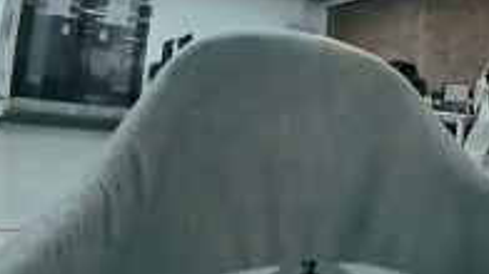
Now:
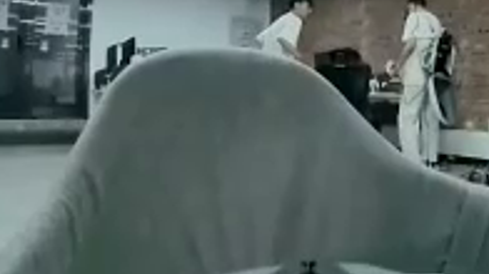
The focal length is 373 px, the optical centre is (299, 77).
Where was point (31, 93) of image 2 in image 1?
[86, 80]
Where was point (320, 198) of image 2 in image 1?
[390, 210]
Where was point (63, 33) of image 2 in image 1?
[123, 25]
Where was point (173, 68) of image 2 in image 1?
[238, 47]
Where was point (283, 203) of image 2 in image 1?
[348, 211]
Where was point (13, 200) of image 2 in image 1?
[57, 180]
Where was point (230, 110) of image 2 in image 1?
[299, 101]
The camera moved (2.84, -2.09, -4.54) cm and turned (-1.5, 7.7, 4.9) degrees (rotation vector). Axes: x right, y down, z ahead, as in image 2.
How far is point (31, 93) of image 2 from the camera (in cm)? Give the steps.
Match in image 1: (86, 80)
Lens distortion: too large to triangulate
Estimated depth: about 403.8 cm
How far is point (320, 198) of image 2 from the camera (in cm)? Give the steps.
Match in image 1: (390, 210)
Lens distortion: too large to triangulate
Estimated depth: about 42.0 cm
